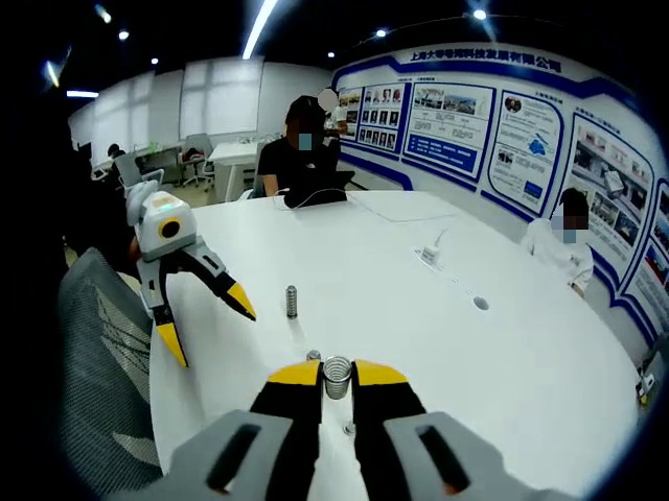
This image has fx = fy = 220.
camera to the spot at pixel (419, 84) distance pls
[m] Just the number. 1.98
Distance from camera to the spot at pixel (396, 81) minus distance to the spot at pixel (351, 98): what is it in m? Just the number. -0.98
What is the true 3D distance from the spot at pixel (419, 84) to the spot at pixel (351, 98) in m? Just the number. 1.68
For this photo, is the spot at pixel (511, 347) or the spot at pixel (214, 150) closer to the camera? spot at pixel (511, 347)
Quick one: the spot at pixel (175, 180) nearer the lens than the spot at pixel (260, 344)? no
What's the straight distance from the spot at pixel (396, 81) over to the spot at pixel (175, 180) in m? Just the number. 4.32
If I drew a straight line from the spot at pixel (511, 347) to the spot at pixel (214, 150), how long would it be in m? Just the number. 2.98
